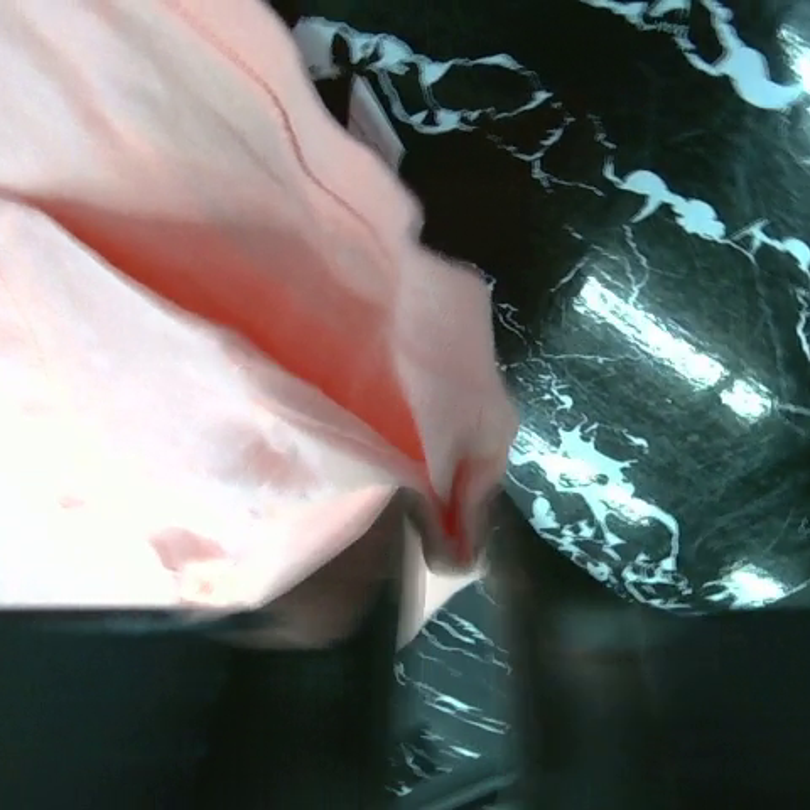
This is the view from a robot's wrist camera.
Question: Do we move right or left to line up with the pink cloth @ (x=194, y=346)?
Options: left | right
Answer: left

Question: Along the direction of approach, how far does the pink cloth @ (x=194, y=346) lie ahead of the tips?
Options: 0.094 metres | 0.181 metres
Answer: 0.094 metres

